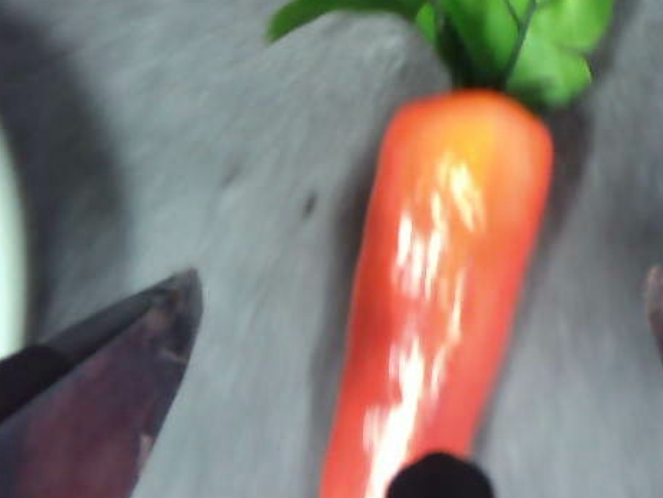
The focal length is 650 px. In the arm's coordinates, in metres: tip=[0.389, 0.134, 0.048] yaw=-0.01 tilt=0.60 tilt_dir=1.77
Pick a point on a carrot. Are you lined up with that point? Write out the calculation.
Carrot: pixel (439, 279)
Where the gripper would land if it went straight down: (428, 286)
Error right in the image: about 0.003 m
Error up in the image: about 0.001 m
Image right, in the arm's axes = (cos(yaw), sin(yaw)) = (cos(-0.01), sin(-0.01)) = (1.000, -0.010)
Image up, in the arm's axes = (-sin(yaw), cos(yaw)) = (0.010, 1.000)
Move = error right * image right + error up * image up = 0.003 * (1.000, -0.010) + 0.001 * (0.010, 1.000) = (0.003, 0.001) m
New position = tip + move = (0.389, 0.134) + (0.003, 0.001) = (0.392, 0.135) m
Length of the move = sqrt(0.003^2 + 0.001^2) = 0.003 m
Lined up (within 0.02 m)? 0.003 < 0.02, so yes
